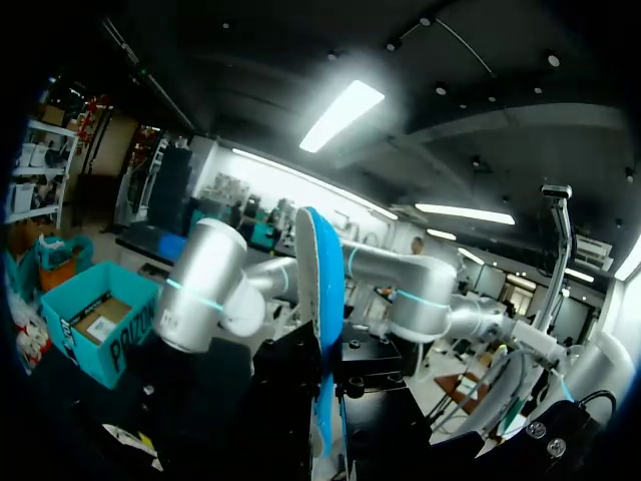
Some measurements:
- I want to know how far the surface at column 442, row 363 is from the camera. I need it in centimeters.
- Close to 268.8 centimeters.
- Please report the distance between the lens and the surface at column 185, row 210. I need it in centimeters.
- Depth: 161.4 centimeters.
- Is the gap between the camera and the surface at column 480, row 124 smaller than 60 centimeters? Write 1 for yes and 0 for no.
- 0
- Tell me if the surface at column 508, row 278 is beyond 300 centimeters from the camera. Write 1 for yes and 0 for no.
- 1
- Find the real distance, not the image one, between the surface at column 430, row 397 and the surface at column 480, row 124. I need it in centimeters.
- Best guess: 307.8 centimeters.
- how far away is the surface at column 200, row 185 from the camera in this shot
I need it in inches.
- Approximately 199.0 inches.
